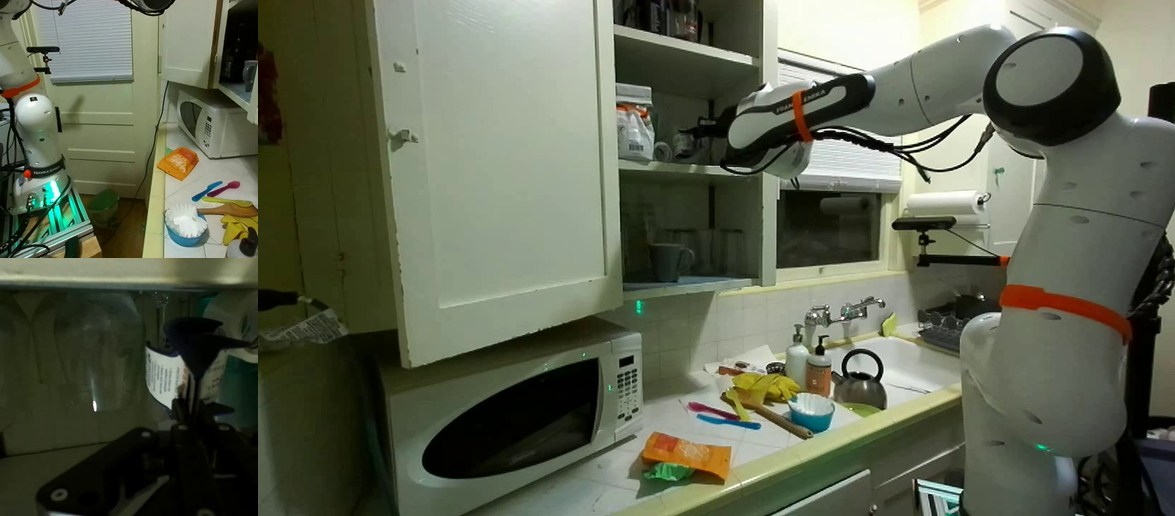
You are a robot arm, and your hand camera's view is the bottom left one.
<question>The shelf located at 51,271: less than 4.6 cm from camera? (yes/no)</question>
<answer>No</answer>
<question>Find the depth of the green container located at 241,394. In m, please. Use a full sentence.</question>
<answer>The green container located at 241,394 is at a depth of 0.274 m.</answer>
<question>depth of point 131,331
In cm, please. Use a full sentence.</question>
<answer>Measured from the camera, point 131,331 is 26.4 cm away.</answer>
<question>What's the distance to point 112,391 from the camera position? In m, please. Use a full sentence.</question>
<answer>In camera coordinates, point 112,391 has a depth of 0.274 m.</answer>
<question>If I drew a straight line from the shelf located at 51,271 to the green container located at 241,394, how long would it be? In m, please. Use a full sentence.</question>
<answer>The 3D distance between the shelf located at 51,271 and the green container located at 241,394 comes to 0.228 m.</answer>
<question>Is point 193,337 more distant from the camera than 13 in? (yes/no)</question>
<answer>No</answer>
